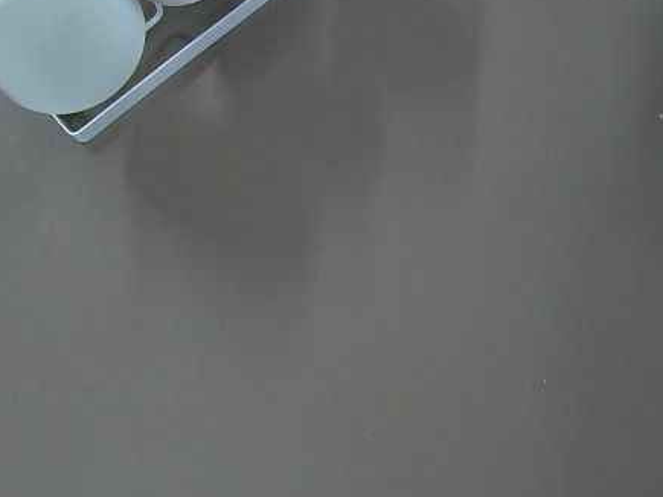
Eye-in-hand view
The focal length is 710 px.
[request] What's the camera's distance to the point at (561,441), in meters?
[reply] 0.378 meters
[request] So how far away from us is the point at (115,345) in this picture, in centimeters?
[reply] 40.0 centimeters
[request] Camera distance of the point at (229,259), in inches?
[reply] 15.9 inches
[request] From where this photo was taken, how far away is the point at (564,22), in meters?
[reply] 0.415 meters
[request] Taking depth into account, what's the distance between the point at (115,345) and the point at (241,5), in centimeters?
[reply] 20.7 centimeters
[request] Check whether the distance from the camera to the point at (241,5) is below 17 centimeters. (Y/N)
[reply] N
